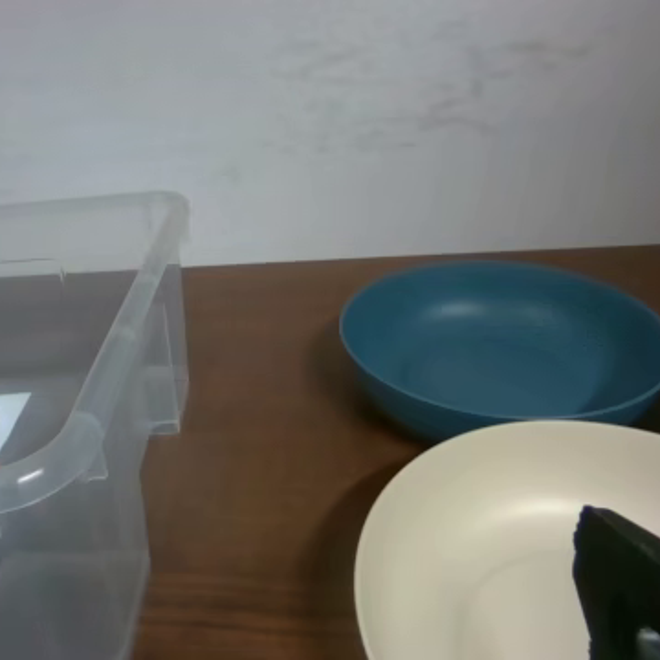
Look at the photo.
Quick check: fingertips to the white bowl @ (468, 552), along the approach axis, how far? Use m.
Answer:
0.14 m.
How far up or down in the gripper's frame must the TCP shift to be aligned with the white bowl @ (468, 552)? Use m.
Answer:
Down 0.14 m.
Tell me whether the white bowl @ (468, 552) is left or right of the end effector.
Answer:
Right.
